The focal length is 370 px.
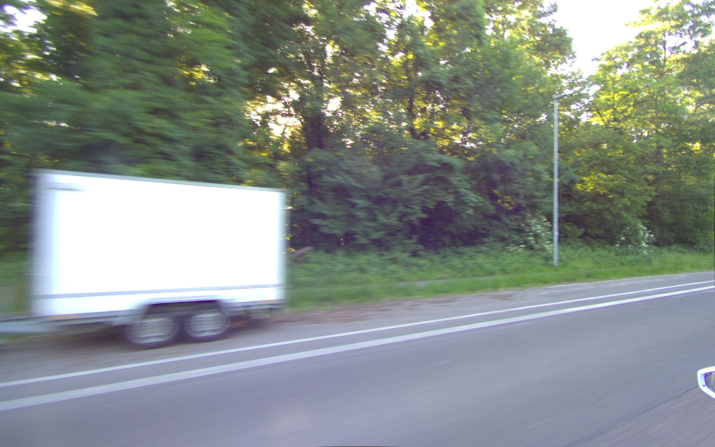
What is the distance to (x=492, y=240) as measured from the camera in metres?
19.0

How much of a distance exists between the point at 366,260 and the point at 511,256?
7.82 m

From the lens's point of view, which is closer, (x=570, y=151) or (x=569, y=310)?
(x=569, y=310)

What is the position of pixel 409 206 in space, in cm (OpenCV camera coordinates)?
(218, -82, 1610)

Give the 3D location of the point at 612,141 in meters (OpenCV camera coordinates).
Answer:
(15.83, -5.11, 23.07)

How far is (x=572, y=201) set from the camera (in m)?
23.6

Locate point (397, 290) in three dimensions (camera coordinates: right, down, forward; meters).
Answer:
(1.00, 1.62, 9.67)

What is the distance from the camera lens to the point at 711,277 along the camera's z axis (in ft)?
43.1

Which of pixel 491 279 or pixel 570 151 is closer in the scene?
pixel 491 279

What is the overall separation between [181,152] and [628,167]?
86.6 feet

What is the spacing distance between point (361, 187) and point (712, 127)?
26.2m

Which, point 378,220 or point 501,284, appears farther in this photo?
point 378,220

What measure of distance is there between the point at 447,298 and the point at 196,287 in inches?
224

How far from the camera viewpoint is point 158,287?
521 centimetres

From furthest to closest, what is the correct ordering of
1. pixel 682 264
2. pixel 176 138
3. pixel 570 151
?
pixel 570 151 → pixel 682 264 → pixel 176 138

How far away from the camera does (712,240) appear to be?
31867 millimetres

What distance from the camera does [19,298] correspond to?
8.38 m

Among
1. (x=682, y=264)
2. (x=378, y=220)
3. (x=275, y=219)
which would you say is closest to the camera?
(x=275, y=219)

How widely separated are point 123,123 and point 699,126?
109 feet

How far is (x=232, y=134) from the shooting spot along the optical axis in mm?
13503

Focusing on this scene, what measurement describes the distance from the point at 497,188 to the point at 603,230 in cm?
989

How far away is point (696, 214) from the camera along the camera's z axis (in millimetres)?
36342

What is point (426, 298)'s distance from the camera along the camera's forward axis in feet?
29.5
